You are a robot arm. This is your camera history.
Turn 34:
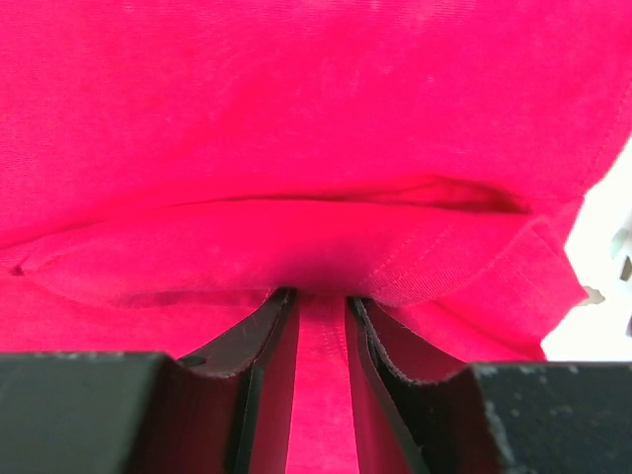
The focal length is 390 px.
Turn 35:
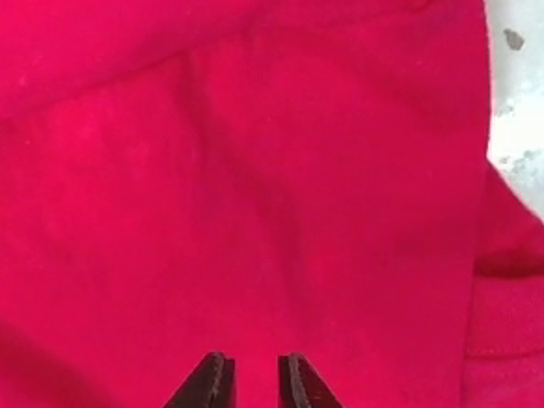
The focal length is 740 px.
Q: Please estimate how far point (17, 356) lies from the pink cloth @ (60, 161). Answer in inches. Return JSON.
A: {"answer_in": 2.4}
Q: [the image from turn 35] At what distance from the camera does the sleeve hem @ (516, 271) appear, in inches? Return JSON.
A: {"answer_in": 6.8}
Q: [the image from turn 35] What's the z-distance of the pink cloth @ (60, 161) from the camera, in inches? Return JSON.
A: {"answer_in": 7.1}
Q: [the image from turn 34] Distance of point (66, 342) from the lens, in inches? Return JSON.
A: {"answer_in": 5.9}
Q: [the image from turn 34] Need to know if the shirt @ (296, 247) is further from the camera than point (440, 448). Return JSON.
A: {"answer": true}
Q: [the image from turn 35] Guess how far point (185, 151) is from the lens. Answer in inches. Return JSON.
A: {"answer_in": 6.9}
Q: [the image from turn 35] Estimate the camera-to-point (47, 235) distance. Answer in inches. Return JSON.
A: {"answer_in": 7.4}
